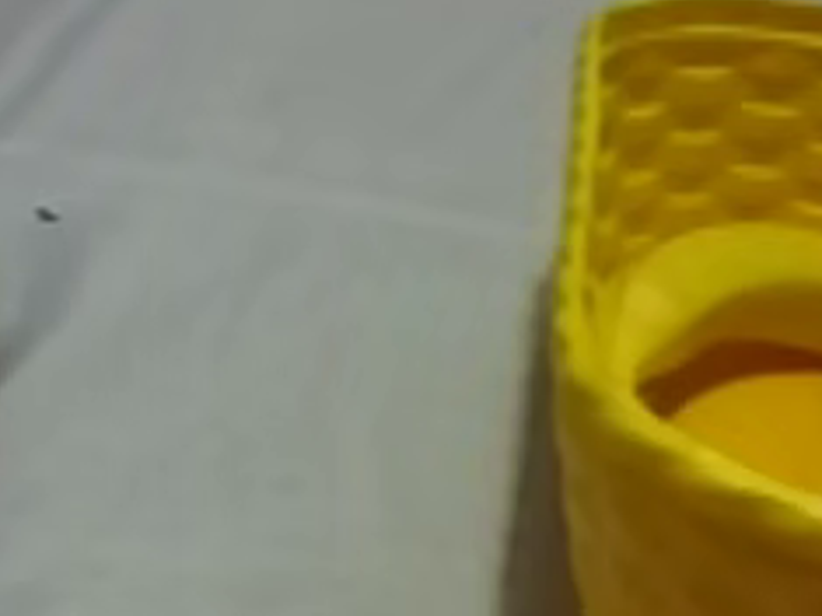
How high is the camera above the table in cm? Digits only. 27
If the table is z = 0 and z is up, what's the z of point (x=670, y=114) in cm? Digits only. 7
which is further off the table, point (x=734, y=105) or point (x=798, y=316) point (x=734, y=105)
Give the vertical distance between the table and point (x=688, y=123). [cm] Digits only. 7
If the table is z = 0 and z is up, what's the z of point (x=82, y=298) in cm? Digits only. 0
